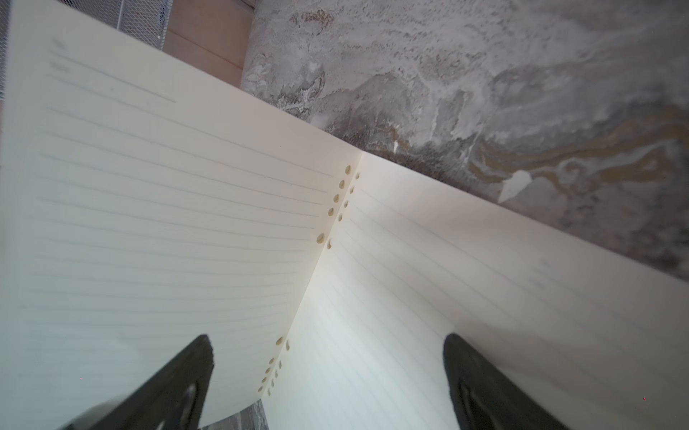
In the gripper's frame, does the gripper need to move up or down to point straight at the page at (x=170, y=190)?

up

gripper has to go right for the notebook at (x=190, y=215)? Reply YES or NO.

NO

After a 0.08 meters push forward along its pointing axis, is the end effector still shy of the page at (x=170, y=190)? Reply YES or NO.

NO

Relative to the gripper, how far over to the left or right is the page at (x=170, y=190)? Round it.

left: 0.07 meters

